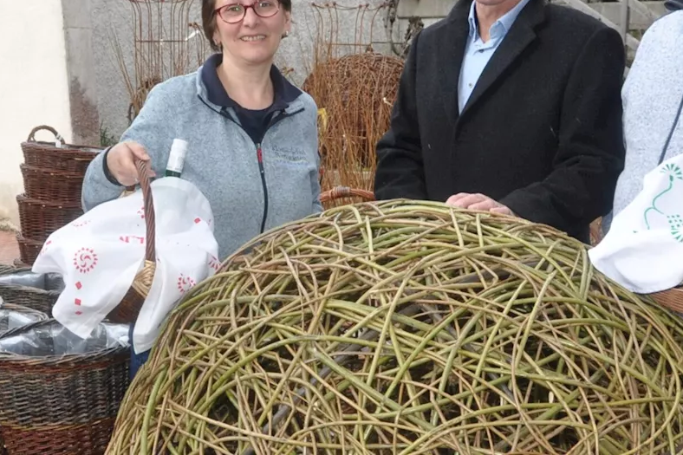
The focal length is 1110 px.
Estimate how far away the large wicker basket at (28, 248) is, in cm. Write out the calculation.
Edges: (27, 237), (27, 265)
Actual span ≈ 15.0 cm
Apparent span = 265 − 237 = 28 px
Distance from the camera = focal length × actual span ÷ apparent span = 1110 × 15.0 ÷ 28 = 594.6 cm
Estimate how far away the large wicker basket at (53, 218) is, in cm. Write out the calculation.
Edges: (16, 200), (82, 211)
Actual span ≈ 35.8 cm
Apparent span = √((82 − 16)² + (211 − 200)²) = 67 px
Distance from the camera = focal length × actual span ÷ apparent span = 1110 × 35.8 ÷ 67 = 593.1 cm
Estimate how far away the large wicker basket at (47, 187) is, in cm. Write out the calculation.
Edges: (23, 179), (81, 189)
Actual span ≈ 32.0 cm
Apparent span = √((81 − 23)² + (189 − 179)²) = 59 px
Distance from the camera = focal length × actual span ÷ apparent span = 1110 × 32.0 ÷ 59 = 602.0 cm
